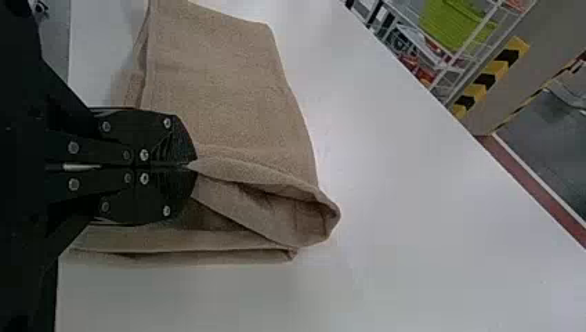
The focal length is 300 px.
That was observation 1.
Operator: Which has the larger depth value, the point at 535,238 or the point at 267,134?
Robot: The point at 535,238
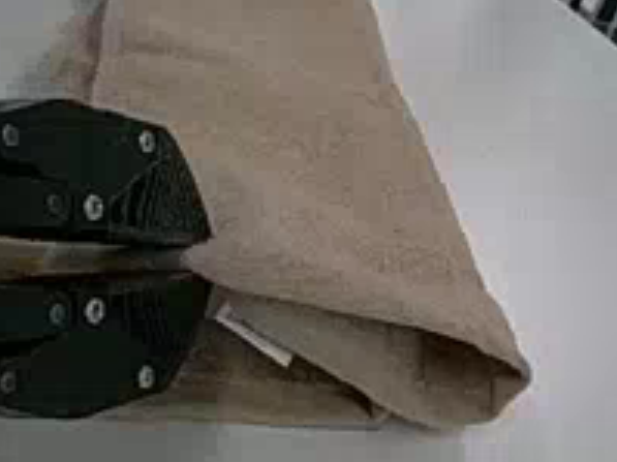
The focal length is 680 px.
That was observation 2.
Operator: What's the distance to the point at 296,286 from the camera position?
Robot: 8.8 inches
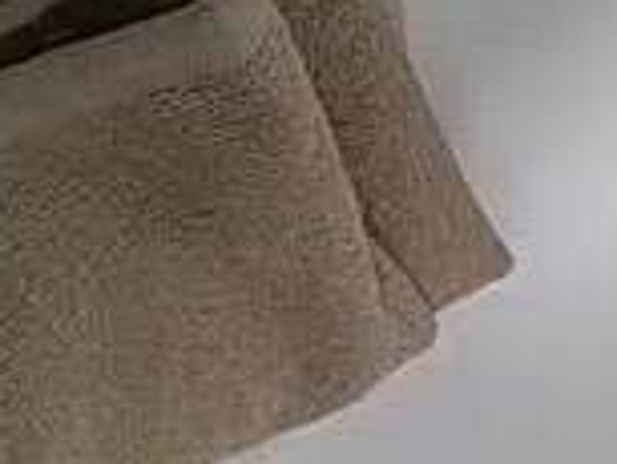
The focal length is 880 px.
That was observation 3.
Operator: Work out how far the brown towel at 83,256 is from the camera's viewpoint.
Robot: 8.5 inches
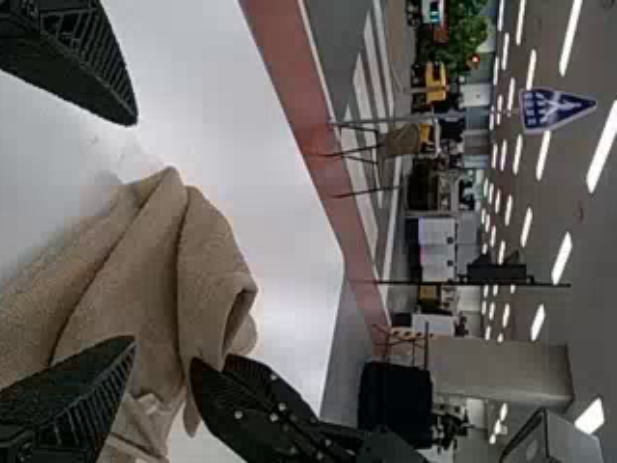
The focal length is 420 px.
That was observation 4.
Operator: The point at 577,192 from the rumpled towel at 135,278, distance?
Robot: 247.4 inches
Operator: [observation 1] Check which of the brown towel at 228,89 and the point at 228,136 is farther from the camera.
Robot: The brown towel at 228,89
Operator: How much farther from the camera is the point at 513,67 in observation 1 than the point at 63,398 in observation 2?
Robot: 76.0 inches
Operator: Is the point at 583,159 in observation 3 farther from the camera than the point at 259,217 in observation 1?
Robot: Yes
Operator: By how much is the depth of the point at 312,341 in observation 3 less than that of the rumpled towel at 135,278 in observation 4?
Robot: 2.1 inches
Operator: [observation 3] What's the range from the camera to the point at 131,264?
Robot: 8.7 inches
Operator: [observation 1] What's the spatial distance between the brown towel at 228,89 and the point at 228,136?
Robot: 3.0 inches
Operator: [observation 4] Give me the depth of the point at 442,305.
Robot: 327.3 inches
